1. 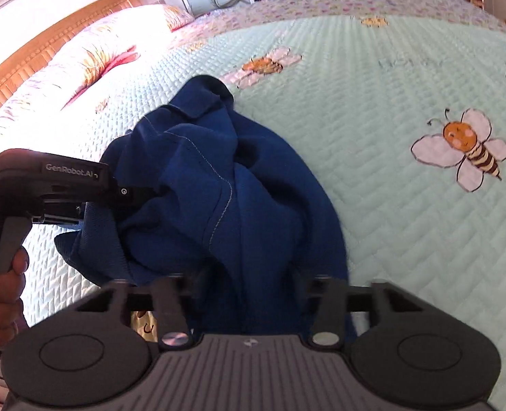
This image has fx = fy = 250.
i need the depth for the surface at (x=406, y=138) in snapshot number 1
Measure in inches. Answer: 8.8 inches.
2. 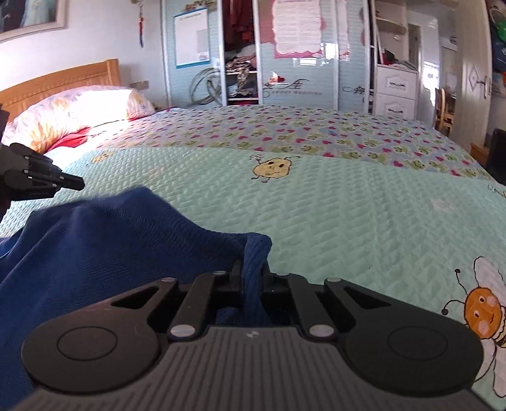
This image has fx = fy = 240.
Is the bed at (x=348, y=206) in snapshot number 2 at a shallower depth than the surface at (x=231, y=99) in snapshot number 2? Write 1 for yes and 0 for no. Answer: 1
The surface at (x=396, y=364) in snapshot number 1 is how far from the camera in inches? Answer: 1.7 inches.
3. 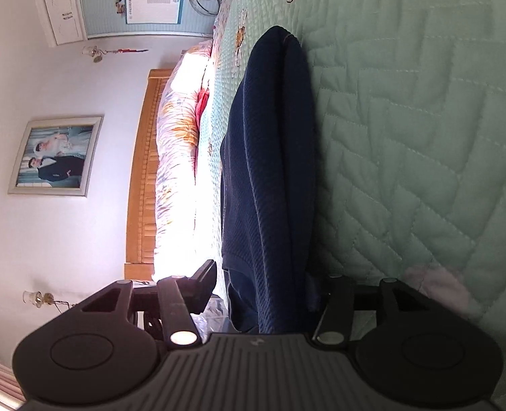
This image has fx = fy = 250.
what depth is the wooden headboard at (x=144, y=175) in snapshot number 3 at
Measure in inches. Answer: 64.0 inches.
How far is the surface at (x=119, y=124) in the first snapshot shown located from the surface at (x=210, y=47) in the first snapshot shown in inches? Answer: 14.4 inches.
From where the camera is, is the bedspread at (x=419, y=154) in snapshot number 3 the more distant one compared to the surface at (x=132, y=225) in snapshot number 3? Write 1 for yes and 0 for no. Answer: 0
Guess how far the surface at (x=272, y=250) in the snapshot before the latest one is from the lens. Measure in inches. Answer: 9.9 inches.
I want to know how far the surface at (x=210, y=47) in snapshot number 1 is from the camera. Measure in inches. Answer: 25.5 inches.
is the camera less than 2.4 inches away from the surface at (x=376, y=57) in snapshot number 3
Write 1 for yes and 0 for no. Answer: 0
